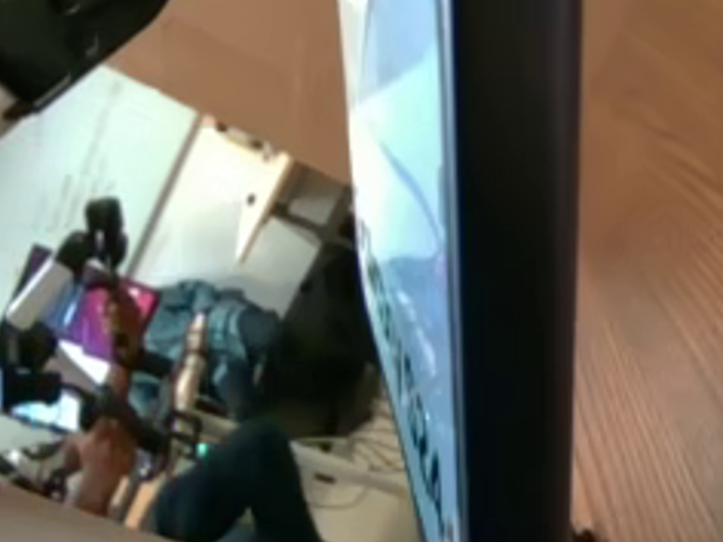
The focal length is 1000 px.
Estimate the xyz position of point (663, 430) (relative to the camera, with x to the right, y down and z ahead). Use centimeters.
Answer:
(17.8, 9.4, 56.6)

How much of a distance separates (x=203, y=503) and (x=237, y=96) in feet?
5.10

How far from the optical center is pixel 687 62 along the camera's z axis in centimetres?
73.7

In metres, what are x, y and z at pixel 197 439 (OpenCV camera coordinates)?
(-0.434, 0.461, 2.807)

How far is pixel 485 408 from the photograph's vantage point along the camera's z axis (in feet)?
0.21

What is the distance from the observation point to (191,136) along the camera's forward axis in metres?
4.07

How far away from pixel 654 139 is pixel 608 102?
12.5cm

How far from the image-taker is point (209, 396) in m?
3.62

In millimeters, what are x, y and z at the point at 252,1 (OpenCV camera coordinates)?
(-88, -229, 869)

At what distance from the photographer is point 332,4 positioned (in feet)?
2.85

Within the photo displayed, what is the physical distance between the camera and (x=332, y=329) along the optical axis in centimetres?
390.1

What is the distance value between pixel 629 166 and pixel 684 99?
0.07 meters

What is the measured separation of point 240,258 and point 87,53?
3.96m

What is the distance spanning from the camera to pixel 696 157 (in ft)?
2.16

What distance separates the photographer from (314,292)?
3.95 metres

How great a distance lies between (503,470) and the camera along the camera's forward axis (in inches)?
2.58
